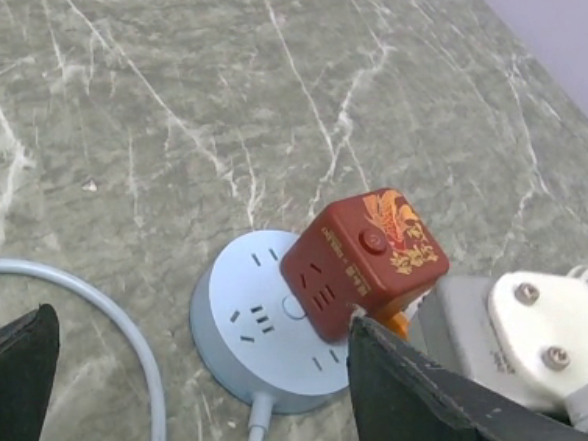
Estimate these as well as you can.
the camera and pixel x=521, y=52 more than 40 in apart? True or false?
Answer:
false
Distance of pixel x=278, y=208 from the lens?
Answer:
about 16 in
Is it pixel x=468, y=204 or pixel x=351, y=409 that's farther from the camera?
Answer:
pixel x=468, y=204
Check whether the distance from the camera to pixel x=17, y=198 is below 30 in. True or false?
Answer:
true
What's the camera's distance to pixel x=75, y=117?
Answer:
about 15 in
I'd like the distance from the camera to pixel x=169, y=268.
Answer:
about 14 in
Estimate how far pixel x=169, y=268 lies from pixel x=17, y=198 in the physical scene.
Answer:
about 4 in
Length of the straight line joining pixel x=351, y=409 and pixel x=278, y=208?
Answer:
about 6 in
